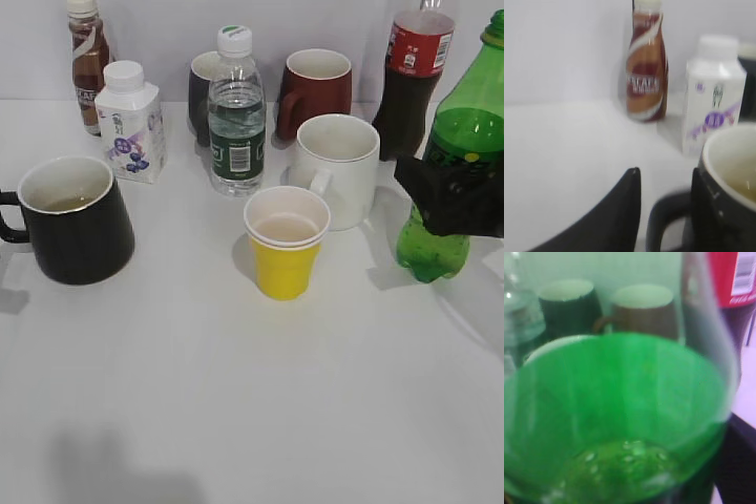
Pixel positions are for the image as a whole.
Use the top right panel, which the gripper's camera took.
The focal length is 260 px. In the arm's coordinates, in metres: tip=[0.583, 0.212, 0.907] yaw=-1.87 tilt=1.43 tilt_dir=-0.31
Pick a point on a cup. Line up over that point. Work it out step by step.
Cup: at (739, 230)
Going straight down, the gripper lands at: (661, 218)
Gap right in the image ≈ 0.018 m
Gap up in the image ≈ -0.044 m
Image right, in the arm's axes = (cos(yaw), sin(yaw)) = (cos(-1.87), sin(-1.87)) = (-0.295, -0.956)
Image up, in the arm's axes = (-sin(yaw), cos(yaw)) = (0.956, -0.295)
Move = gap right × image right + gap up × image up = 0.018 × (-0.295, -0.956) + (-0.044) × (0.956, -0.295) = (-0.047, -0.004) m
New position = tip + move = (0.583, 0.212) + (-0.047, -0.004) = (0.536, 0.208) m
Distance to move = √((-0.047)² + (-0.004)²) = 0.047 m
Lined up already (within 0.02 m)? 0.047 ≥ 0.02, so no
